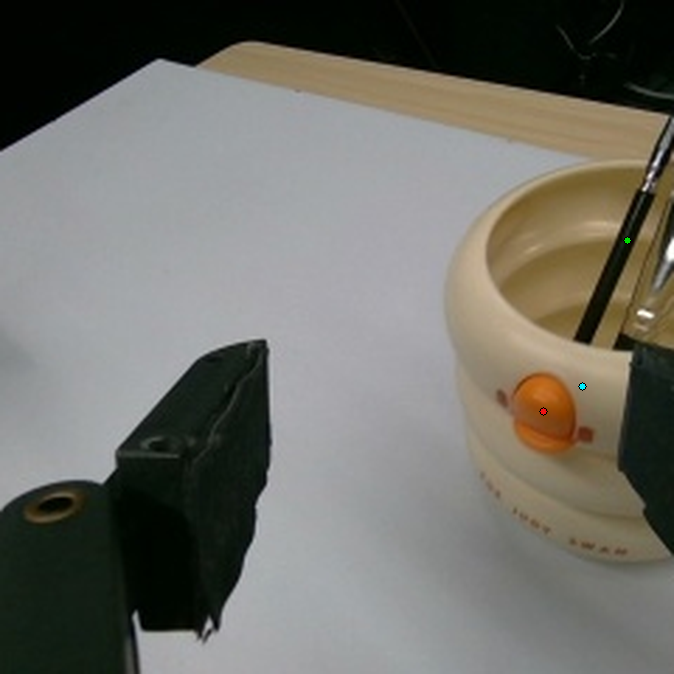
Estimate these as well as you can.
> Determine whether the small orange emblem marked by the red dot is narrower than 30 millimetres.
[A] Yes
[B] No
A
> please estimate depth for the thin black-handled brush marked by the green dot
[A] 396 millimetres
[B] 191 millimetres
B
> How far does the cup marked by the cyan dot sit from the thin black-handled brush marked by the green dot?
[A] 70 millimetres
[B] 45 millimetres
A
